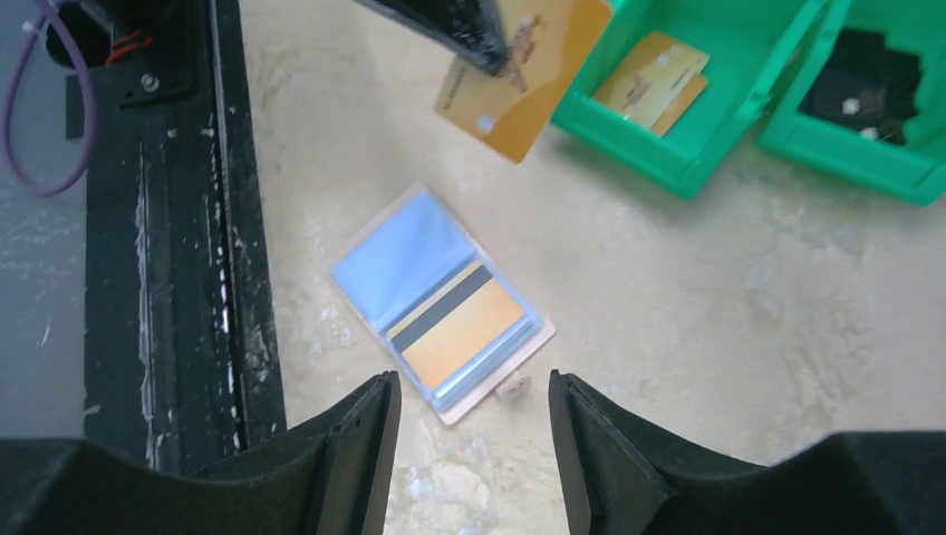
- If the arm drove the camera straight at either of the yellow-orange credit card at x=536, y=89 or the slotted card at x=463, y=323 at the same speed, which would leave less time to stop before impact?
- The yellow-orange credit card
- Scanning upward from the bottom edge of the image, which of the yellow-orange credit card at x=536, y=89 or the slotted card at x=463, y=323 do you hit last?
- The yellow-orange credit card
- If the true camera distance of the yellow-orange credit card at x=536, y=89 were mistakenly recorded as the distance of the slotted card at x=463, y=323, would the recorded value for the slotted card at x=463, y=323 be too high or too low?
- Too low
